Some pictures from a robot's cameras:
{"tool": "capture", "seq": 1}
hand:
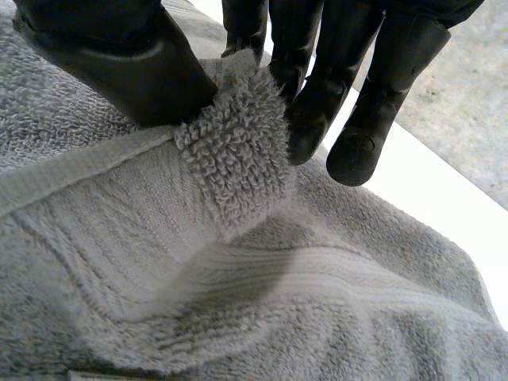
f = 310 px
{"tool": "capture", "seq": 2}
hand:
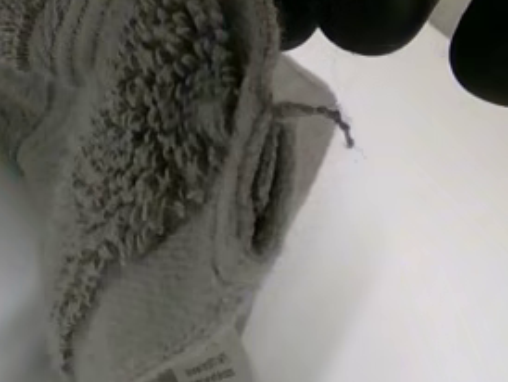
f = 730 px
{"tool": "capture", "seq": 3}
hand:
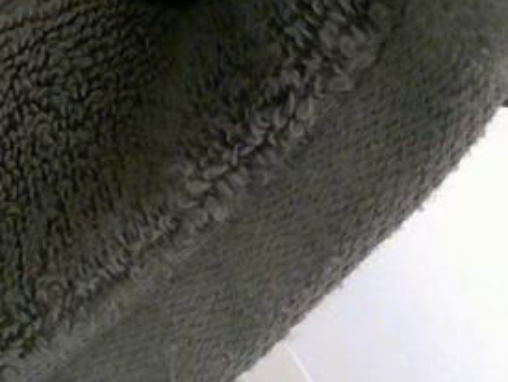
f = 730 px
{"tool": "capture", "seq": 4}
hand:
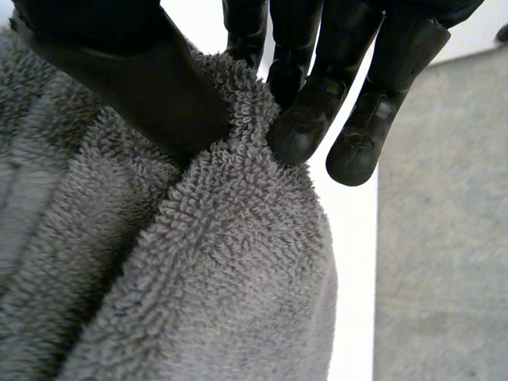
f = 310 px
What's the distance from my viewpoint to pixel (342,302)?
45.7 centimeters
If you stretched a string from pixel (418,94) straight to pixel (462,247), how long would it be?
38.7 centimeters
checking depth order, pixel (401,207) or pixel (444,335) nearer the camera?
Pixel (444,335)
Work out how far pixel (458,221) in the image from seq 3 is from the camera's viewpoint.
26.7 centimeters
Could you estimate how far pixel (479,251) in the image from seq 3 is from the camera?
27.0 centimeters
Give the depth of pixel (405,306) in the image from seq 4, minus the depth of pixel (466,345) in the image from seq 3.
34.3 centimeters
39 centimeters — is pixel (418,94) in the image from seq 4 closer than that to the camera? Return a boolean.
False
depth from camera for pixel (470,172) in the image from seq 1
56.7 centimeters
